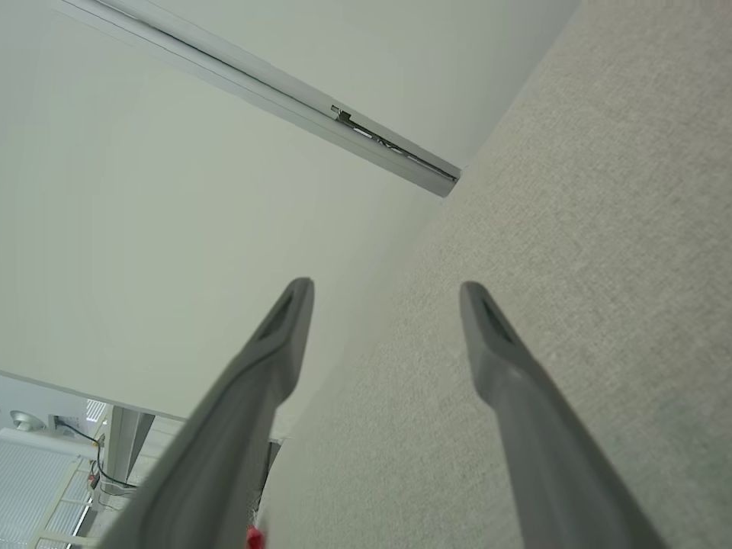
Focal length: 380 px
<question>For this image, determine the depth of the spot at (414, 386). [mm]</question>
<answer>299</answer>
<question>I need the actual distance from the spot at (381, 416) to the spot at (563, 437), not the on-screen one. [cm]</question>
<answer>29.2</answer>
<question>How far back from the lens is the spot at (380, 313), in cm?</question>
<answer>44.1</answer>
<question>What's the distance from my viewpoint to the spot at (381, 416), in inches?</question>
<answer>13.2</answer>
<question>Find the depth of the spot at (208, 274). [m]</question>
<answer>0.844</answer>
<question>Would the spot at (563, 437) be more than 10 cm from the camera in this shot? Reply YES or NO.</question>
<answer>NO</answer>
